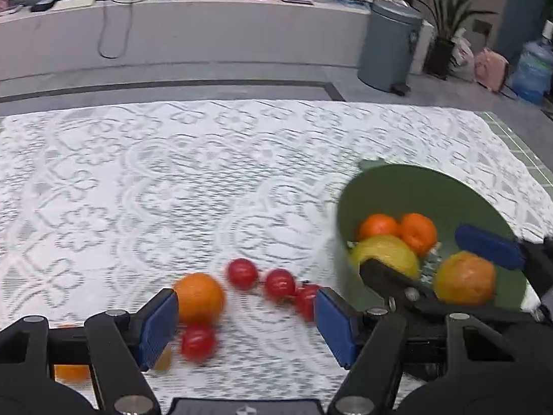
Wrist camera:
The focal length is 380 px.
To reach the small red cherry tomato at (198,343), the deep green plastic bowl at (410,192) would have to move horizontally in the image, toward the left.
Compared with the round orange tangerine, the deep green plastic bowl at (410,192) sits to the right in the photo.
The deep green plastic bowl at (410,192) is the target; the vertical direction the round orange tangerine needs to travel in the image is up.
Vertical direction of the small red cherry tomato at (198,343) from the deep green plastic bowl at (410,192) in the frame: down
